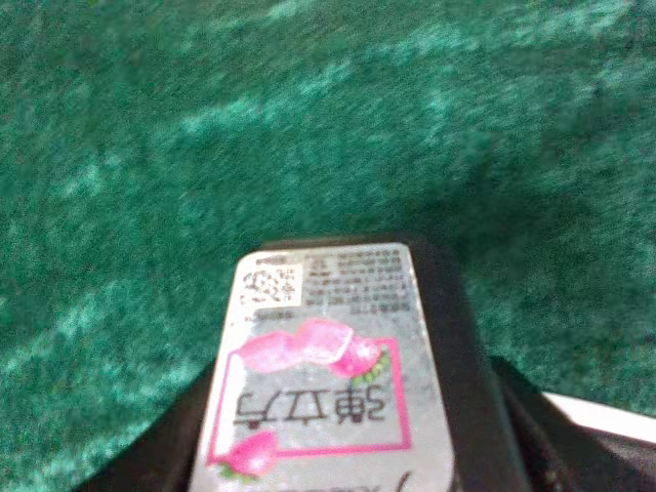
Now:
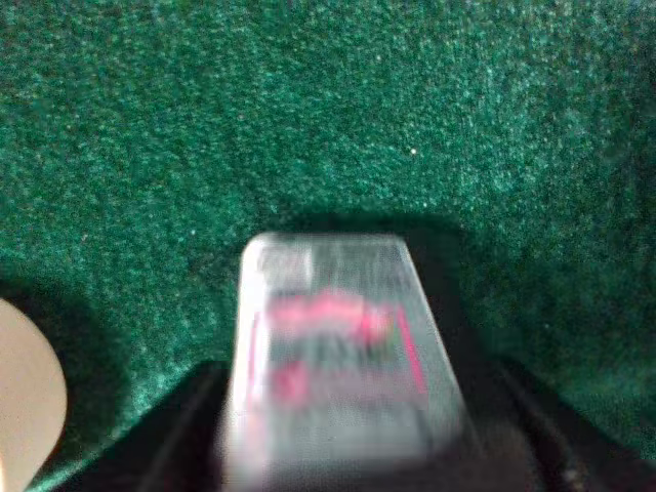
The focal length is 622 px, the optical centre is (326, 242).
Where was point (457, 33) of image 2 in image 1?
out of view
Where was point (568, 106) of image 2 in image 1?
out of view
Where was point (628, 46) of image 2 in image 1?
out of view
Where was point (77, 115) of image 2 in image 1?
out of view
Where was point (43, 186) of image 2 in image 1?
out of view
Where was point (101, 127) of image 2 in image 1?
out of view
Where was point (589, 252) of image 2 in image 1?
out of view
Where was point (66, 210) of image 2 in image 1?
out of view
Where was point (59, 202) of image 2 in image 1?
out of view
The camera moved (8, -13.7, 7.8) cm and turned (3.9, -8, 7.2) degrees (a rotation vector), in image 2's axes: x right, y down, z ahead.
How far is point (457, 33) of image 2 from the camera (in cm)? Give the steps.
In image 1: out of view, so can't triangulate
Depth ≈ 13.5 cm
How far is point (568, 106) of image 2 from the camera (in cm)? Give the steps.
In image 1: out of view, so can't triangulate
Depth ≈ 13.9 cm
